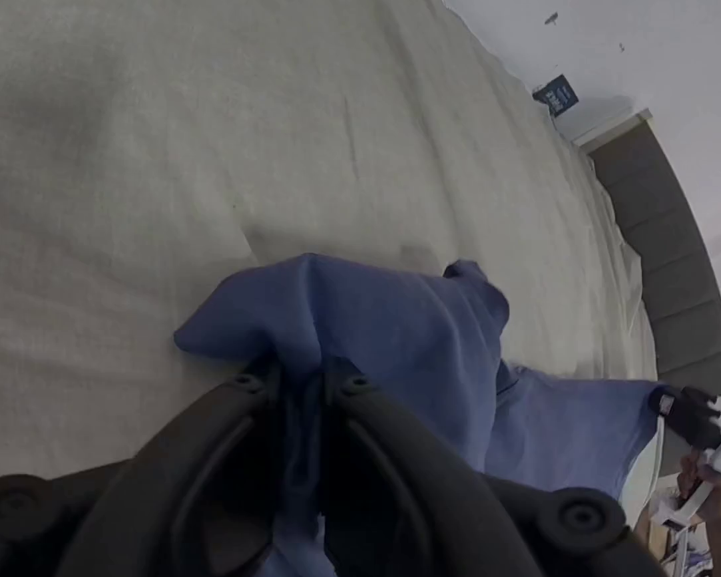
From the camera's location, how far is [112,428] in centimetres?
7.6

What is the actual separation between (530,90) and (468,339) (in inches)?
43.78

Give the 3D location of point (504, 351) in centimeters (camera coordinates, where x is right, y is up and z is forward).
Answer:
(9.3, -4.4, 23.6)

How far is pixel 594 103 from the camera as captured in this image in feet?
3.38

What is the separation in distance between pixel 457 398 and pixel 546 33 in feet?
3.34

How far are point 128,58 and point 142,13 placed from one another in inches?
1.11

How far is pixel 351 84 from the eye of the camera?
0.19 meters

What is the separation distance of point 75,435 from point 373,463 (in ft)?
0.22

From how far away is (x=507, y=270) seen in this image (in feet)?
0.90

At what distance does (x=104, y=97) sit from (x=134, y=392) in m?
0.09

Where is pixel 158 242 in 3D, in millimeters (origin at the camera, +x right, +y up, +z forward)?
(-56, 11, 95)

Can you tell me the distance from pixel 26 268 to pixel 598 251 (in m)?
0.84

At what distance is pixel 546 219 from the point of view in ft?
1.42

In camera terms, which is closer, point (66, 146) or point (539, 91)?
point (66, 146)

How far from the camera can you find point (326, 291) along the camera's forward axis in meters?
0.12

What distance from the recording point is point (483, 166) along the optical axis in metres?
0.31

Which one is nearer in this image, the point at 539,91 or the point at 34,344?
the point at 34,344

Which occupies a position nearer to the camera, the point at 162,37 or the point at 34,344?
the point at 34,344

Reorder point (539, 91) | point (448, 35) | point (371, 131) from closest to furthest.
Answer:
point (371, 131), point (448, 35), point (539, 91)

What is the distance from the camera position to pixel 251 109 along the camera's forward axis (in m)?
0.13

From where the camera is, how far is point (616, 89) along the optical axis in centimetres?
96.4

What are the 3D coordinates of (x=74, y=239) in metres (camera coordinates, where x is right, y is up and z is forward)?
(-0.073, 0.009, 0.077)

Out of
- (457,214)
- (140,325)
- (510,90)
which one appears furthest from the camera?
(510,90)
